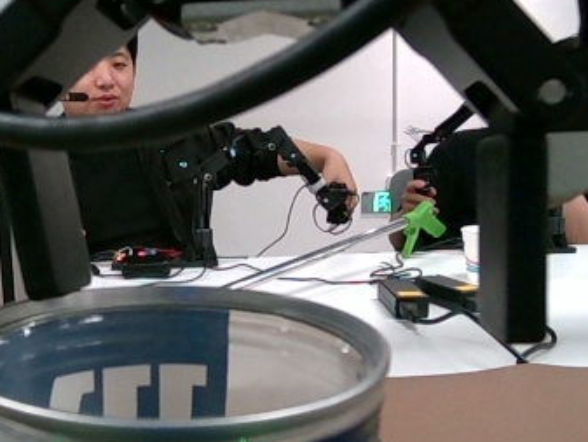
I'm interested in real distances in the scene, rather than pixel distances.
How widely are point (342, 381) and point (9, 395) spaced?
62 millimetres

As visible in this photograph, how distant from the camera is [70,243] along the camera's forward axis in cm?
14.9

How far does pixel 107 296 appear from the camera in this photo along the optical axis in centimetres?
14.5

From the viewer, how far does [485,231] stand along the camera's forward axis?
15.0cm

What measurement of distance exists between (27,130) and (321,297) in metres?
0.93

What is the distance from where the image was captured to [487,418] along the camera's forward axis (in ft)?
1.91

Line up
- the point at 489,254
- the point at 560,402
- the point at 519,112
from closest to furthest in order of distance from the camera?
1. the point at 519,112
2. the point at 489,254
3. the point at 560,402

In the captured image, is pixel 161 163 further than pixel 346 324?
Yes

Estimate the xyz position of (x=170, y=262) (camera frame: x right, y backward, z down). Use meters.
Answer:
(-0.222, -1.193, 0.075)

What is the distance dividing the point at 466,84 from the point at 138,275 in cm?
107.0

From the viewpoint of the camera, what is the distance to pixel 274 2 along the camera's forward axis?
0.404ft

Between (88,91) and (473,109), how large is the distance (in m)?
1.35

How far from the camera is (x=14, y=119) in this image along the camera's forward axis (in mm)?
98

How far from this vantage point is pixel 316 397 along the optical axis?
13.3cm

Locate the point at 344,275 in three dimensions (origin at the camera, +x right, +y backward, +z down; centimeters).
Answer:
(8.3, -115.7, 9.1)

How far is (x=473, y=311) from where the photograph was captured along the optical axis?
35.70 inches

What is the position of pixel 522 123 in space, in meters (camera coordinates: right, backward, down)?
(0.042, -0.130, -0.018)

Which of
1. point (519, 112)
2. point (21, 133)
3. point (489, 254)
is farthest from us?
point (489, 254)

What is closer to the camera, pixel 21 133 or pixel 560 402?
pixel 21 133

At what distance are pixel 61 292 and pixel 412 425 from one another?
0.47 metres

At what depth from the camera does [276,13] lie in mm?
124

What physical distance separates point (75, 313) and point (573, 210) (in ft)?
4.97
